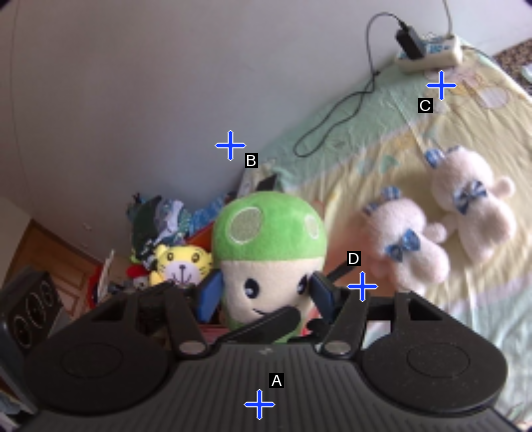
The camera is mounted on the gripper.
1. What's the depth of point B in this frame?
About 80.4 cm.
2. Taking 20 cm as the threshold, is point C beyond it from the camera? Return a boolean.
True
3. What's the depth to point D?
About 30.3 cm.
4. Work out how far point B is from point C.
About 65.2 cm.
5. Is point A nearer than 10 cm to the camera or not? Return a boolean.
True
